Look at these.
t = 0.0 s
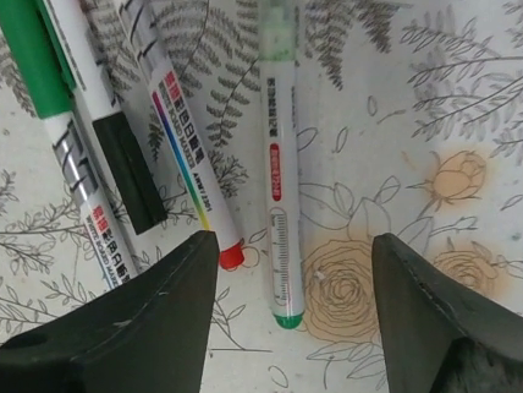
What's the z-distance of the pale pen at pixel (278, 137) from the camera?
About 17.3cm from the camera.
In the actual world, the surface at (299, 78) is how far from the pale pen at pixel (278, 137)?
2.2cm
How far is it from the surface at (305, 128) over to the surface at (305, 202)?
Somewhere around 2.6cm.
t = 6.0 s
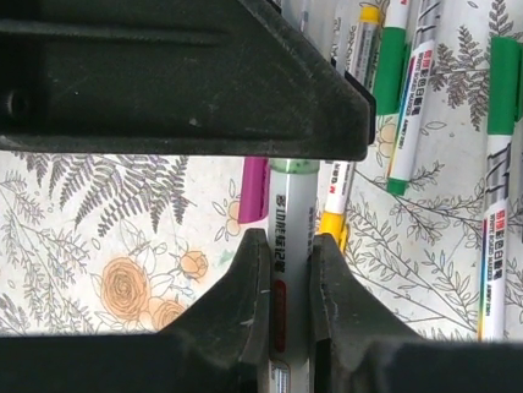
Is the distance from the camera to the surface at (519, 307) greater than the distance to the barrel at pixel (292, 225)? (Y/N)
Y
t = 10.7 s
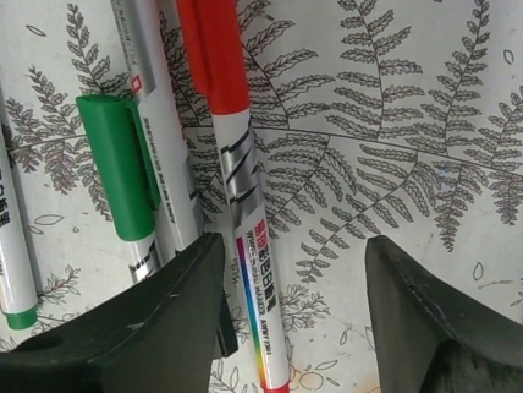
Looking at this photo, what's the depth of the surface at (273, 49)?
Maybe 13.7cm.
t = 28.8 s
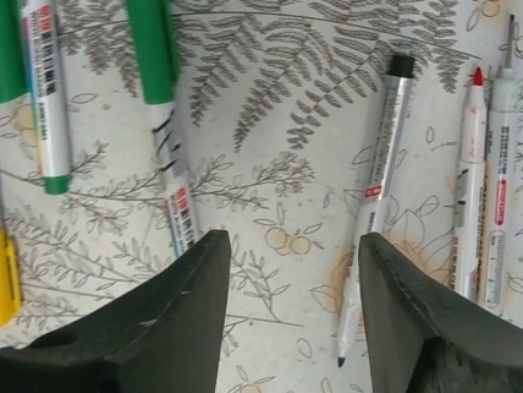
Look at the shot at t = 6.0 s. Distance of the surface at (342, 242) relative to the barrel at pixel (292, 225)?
About 13.6cm.
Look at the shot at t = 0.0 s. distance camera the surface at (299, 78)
I'd say 17.4cm.
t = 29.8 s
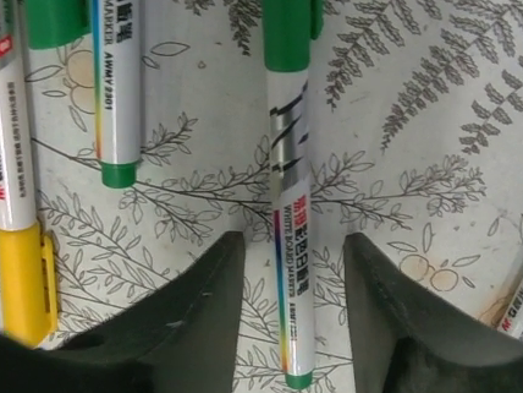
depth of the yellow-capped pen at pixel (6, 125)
It's 13.1cm away.
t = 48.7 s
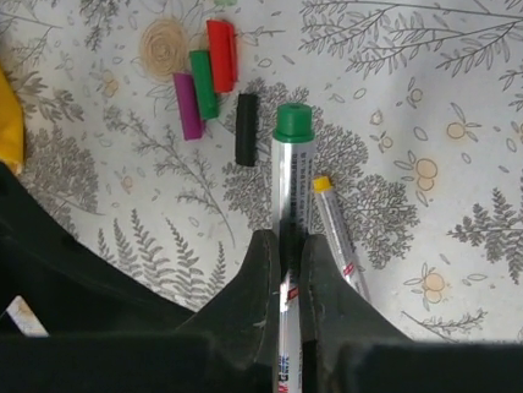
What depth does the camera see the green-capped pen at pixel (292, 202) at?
It's about 12.8cm away.
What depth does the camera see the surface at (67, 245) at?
Its depth is about 20.3cm.
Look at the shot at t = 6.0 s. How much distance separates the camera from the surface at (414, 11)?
It's roughly 24.1cm from the lens.
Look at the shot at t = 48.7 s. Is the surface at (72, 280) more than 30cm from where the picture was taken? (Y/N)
N
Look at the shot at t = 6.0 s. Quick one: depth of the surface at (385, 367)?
I'd estimate 4.0cm.
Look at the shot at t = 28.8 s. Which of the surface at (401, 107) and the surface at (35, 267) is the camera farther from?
The surface at (35, 267) is the more distant one.
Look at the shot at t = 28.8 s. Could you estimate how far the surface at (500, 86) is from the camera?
19.0cm or so.
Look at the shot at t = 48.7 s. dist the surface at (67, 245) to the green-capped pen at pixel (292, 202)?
That's roughly 11.1cm.
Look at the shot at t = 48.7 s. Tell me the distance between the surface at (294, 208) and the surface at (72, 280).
They're about 10.4cm apart.
